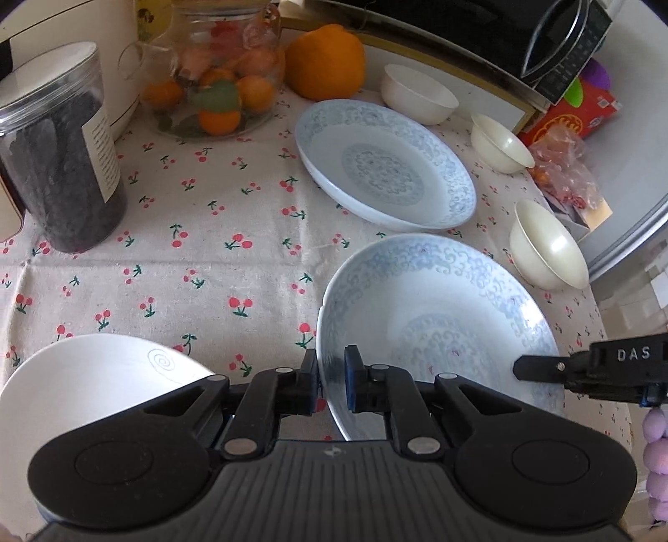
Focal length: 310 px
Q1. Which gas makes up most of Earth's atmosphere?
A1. Nitrogen makes up most of Earth's atmosphere.

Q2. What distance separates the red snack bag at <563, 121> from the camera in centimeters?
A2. Roughly 52.0 cm.

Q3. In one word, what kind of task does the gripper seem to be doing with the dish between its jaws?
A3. Grasping

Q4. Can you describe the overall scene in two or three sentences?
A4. A black gripper reaches over a table covered with a light cloth that has a small red cherry print. Several pieces of crockery are spread across the cloth, along with a jar of dark contents and a glass container of orange fruit. A dark appliance and some colourful packaging sit towards the back.

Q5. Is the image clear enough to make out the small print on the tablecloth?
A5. Yes, the image is clear enough to make out the small cherries on the cloth.

